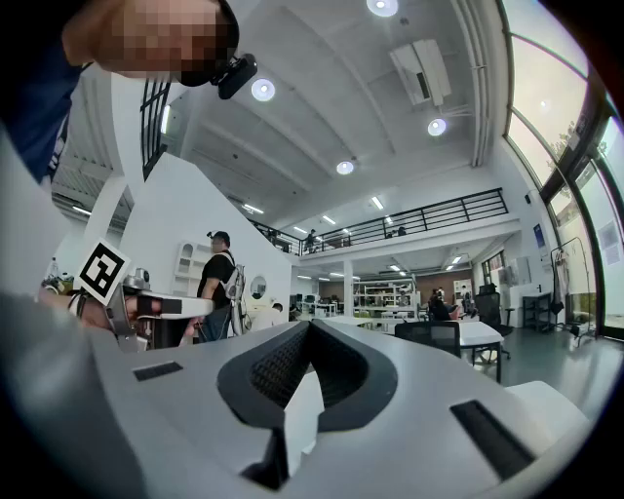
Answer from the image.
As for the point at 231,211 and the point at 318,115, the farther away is the point at 318,115.
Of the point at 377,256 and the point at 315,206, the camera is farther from the point at 315,206.
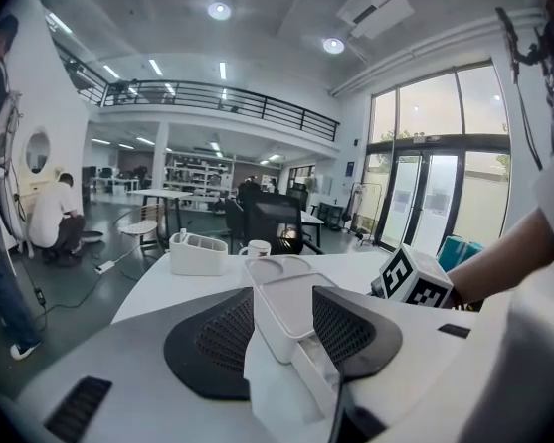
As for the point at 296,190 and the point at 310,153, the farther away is the point at 310,153.
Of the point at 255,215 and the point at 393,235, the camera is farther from the point at 393,235.
